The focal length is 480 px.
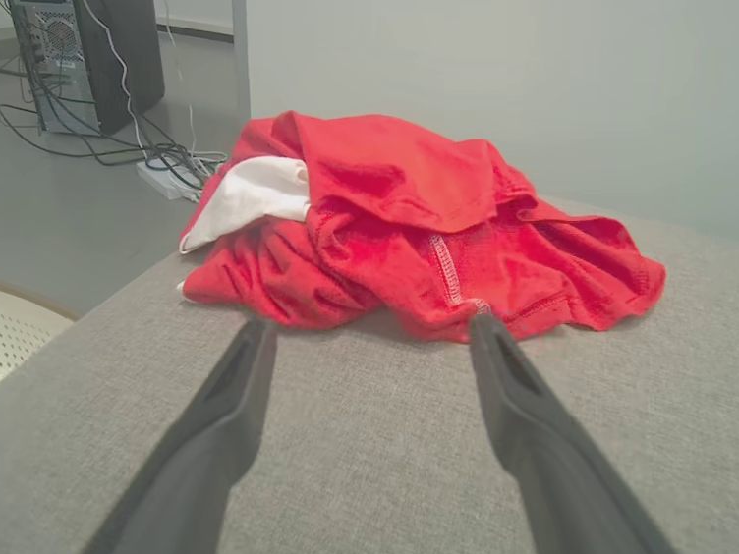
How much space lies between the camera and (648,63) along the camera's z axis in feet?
2.103

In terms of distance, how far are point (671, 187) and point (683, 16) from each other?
0.230 m

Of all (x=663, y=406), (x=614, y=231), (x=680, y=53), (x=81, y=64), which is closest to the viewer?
(x=663, y=406)

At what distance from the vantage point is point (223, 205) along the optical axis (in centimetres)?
29.6

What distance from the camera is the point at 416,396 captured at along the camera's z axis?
226 millimetres

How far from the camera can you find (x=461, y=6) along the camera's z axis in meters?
0.685

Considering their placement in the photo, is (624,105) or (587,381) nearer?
(587,381)

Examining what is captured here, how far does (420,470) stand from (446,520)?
0.89 inches

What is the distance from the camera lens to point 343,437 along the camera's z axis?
0.679ft

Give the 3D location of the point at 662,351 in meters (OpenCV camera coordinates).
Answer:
(0.168, 0.042, 0.265)

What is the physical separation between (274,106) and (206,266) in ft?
2.159

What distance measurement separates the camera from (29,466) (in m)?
0.192

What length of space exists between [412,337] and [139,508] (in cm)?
20.3

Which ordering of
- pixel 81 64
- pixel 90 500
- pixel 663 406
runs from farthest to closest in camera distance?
pixel 81 64
pixel 663 406
pixel 90 500

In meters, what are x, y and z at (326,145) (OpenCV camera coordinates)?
(-0.024, -0.075, 0.279)

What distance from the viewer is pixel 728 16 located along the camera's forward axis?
0.585m

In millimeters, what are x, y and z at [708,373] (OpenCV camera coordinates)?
(187, 53, 253)

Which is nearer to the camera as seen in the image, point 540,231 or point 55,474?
point 55,474

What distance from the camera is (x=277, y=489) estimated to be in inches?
7.40

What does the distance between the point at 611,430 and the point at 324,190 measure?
18.7 centimetres

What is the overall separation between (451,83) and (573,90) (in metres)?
0.178

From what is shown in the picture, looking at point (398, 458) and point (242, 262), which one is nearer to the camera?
point (398, 458)

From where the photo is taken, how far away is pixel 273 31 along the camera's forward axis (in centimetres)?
79.6
